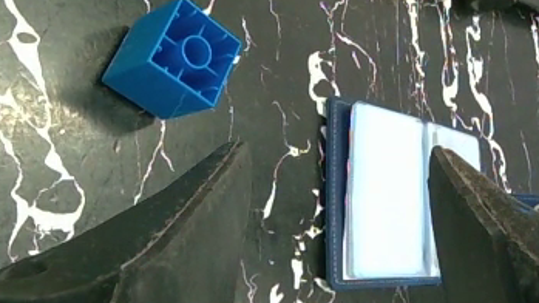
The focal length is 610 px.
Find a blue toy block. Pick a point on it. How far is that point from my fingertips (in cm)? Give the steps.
Where the fingertips would meet: pixel (337, 161), depth ≈ 14.9 cm
Blue toy block: pixel (175, 56), depth ≈ 22.9 cm
Ahead = object depth − fingertip depth = 22.9 − 14.9 = 8.0 cm
Right of the fingertips ≈ -6.2 cm
Down from the fingertips ≈ -3.0 cm
Total distance = √(ahead² + right² + down²) = √(8.0² + (-6.2)² + (-3.0)²) = 10.6 cm
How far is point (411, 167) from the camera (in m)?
0.369
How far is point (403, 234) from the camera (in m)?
0.353
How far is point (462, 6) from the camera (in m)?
0.472
